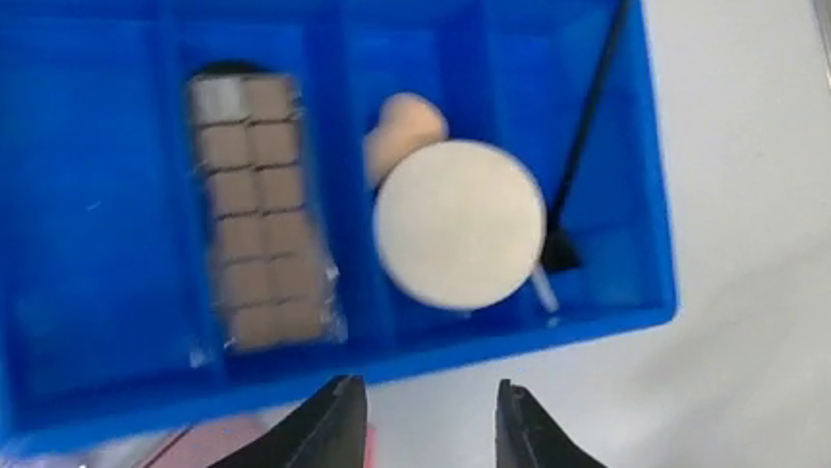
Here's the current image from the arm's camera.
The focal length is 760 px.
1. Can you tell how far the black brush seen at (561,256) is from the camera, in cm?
48.5
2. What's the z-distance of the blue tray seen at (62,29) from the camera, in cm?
34.5
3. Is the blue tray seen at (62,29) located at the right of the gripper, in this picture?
No.
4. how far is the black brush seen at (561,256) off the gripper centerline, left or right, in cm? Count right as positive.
7.1
